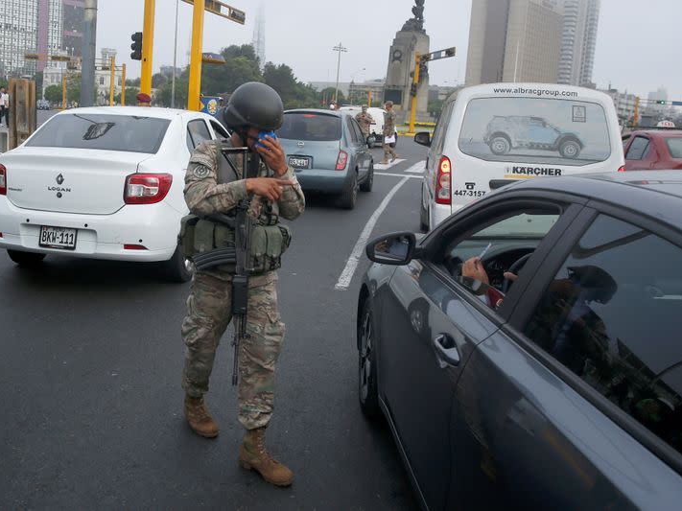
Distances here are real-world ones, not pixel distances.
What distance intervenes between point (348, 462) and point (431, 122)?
77.6 meters

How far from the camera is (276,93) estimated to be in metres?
3.62

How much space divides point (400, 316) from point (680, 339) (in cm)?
170

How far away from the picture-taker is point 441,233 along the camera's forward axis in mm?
3550

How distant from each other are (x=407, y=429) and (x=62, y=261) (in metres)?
5.71

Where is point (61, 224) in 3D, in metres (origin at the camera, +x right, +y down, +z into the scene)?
(-2.26, -0.25, 6.46)

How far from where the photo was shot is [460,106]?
789 centimetres

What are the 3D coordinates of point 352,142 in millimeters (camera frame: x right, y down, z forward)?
(198, -1958, 13814)

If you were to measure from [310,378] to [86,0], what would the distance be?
17.3 metres

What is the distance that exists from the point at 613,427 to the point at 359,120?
2454 centimetres

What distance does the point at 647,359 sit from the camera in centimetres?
190

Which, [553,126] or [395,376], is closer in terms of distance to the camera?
[395,376]

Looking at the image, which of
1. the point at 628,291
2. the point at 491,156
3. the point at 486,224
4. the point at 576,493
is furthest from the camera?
the point at 491,156

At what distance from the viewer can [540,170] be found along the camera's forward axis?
24.4ft

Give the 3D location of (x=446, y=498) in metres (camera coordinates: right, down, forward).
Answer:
(0.34, 0.78, 2.56)

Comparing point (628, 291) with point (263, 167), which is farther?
point (263, 167)

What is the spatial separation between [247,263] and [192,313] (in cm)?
42

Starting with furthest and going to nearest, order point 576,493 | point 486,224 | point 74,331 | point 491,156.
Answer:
point 491,156, point 74,331, point 486,224, point 576,493

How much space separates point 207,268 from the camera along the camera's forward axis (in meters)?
3.61

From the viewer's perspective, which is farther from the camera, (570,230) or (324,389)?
(324,389)

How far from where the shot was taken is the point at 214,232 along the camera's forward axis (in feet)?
11.9

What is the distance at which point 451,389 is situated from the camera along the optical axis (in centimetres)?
259

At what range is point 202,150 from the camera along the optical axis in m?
3.61
